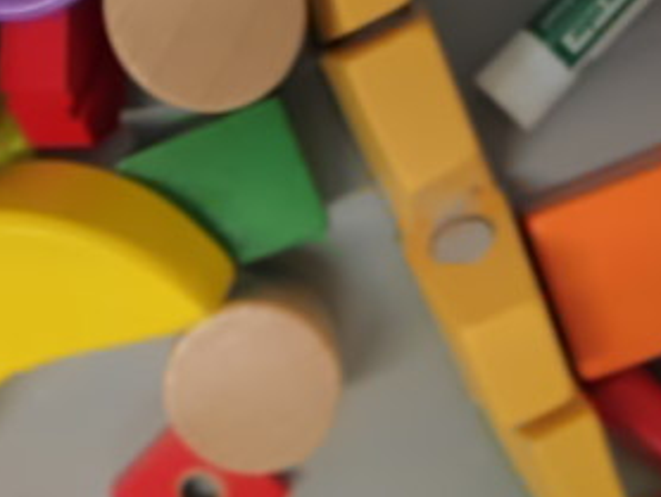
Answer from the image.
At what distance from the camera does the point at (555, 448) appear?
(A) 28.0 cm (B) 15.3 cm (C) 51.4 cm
(A) 28.0 cm

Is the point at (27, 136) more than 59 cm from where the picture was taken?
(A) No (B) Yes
(A) No

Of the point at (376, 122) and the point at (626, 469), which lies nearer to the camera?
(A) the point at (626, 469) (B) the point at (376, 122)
(B) the point at (376, 122)

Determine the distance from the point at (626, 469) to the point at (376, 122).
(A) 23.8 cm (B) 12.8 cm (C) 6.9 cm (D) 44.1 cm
(B) 12.8 cm

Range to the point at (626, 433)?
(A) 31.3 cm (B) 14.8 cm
(A) 31.3 cm

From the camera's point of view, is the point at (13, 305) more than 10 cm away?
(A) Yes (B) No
(A) Yes

